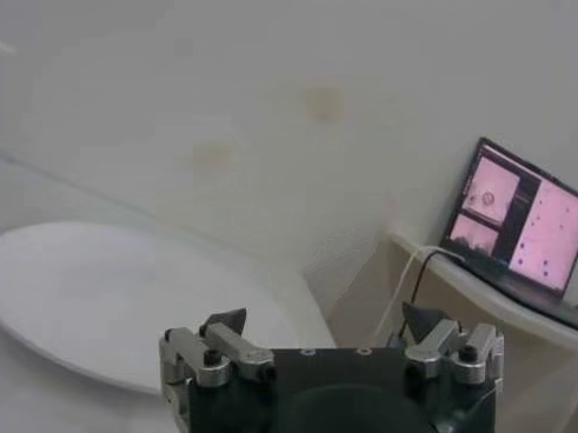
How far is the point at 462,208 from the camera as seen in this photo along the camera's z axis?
79.9 centimetres

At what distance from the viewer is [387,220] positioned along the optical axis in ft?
2.68

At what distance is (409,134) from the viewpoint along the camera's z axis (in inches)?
30.86

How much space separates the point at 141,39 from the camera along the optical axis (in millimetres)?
681

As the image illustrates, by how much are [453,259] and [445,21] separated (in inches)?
18.28

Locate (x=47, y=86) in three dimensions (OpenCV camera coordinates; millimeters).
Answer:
(-402, -217, 667)

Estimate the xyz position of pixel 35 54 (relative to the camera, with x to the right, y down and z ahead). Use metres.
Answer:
(-0.417, -0.267, 0.662)

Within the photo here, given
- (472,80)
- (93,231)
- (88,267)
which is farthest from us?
(472,80)

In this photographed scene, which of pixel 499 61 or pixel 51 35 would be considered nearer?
pixel 51 35

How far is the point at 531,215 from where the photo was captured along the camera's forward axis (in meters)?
0.84

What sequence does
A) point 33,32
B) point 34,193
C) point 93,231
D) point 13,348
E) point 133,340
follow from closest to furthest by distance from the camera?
1. point 13,348
2. point 133,340
3. point 93,231
4. point 34,193
5. point 33,32

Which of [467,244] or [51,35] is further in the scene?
[467,244]

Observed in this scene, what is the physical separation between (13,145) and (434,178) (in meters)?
0.79

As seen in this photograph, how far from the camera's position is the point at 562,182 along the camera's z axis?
858mm

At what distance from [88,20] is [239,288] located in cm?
52.7

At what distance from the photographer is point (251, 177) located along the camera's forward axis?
2.467 ft

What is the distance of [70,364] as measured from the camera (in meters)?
0.27

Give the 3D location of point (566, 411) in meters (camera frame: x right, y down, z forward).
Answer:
(0.605, 0.424, 0.798)

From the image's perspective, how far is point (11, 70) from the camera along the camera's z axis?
65.5 cm

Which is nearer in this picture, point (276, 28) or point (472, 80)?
point (276, 28)

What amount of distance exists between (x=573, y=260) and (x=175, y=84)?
0.95 metres

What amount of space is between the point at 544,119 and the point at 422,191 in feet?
1.06

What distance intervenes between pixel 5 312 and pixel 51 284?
84 mm
